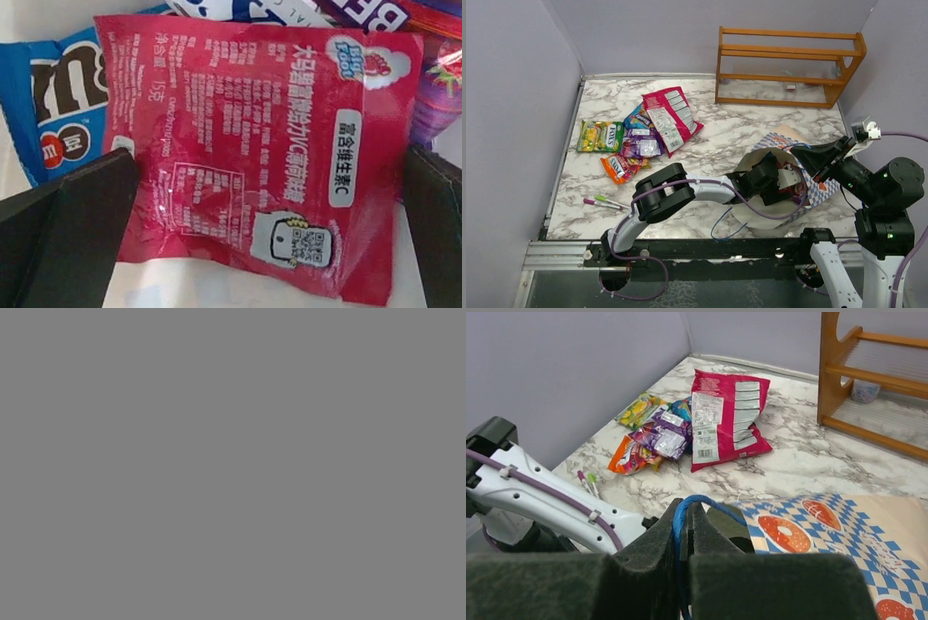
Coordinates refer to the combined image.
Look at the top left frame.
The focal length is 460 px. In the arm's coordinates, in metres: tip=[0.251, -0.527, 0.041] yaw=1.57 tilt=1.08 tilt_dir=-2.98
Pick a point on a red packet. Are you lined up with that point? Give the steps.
Red packet: at (262, 140)
Going straight down, the gripper lands at: (267, 157)
Error right in the image: about 0.004 m
Error up in the image: about 0.004 m
Image right, in the arm's axes = (cos(yaw), sin(yaw)) = (cos(1.57), sin(1.57)) = (0.001, 1.000)
Image up, in the arm's axes = (-sin(yaw), cos(yaw)) = (-1.000, 0.001)
Move = error right * image right + error up * image up = 0.004 * (0.001, 1.000) + 0.004 * (-1.000, 0.001) = (-0.004, 0.004) m
Goal = tip + move = (0.251, -0.527) + (-0.004, 0.004) = (0.247, -0.523) m
Length of the move = sqrt((-0.004)^2 + 0.004^2) = 0.006 m
Lined up (within 0.02 m)? 0.006 < 0.02, so yes
